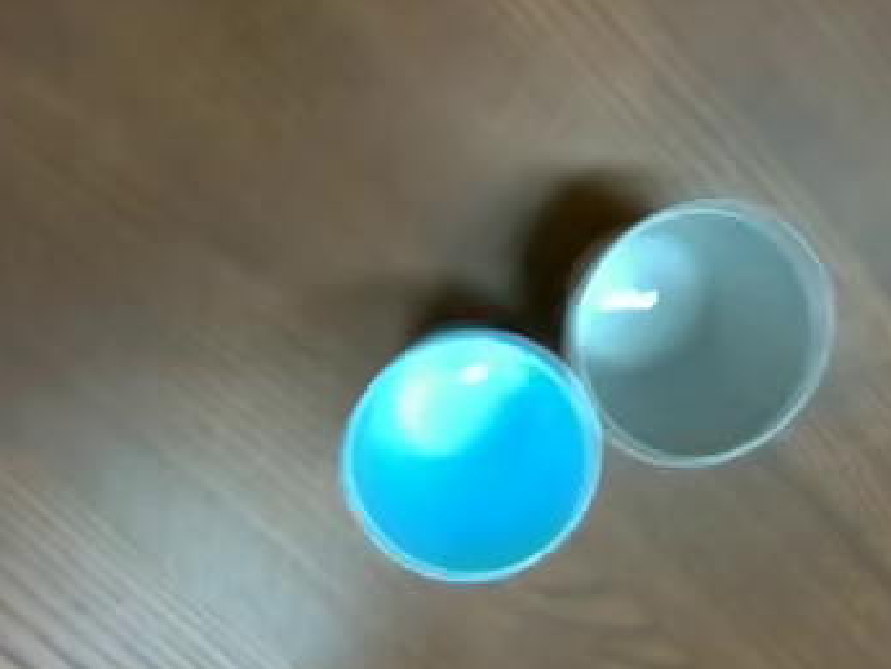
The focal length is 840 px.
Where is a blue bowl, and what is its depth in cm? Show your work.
Pixel: (473, 435)
Edges: (364, 528), (579, 385)
Size in pixels = sqrt((579 - 364)**2 + (528 - 385)**2) = 258 px
True size ~ 7.7 cm
Depth = focal length * true size / size in pixels = 840 * 7.7 / 258 = 25.1 cm
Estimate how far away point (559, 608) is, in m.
0.360
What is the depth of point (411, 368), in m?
0.247
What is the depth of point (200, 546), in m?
0.340
